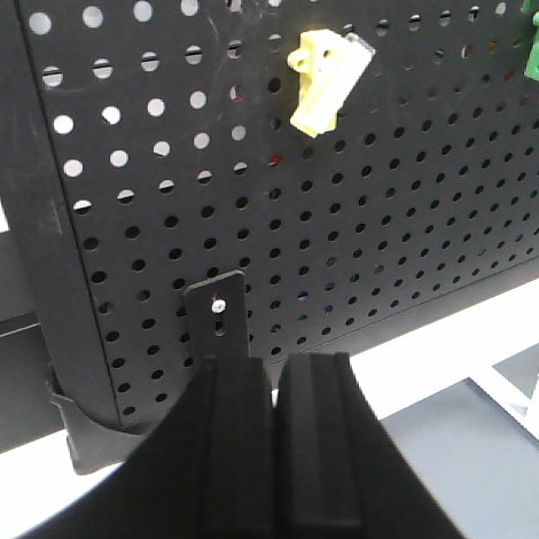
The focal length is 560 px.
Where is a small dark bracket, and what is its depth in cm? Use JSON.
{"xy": [215, 301], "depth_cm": 25.7}
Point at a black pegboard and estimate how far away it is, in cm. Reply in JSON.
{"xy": [462, 169], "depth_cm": 30.0}
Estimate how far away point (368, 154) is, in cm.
26.0
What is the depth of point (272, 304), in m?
0.286
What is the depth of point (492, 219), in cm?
33.2
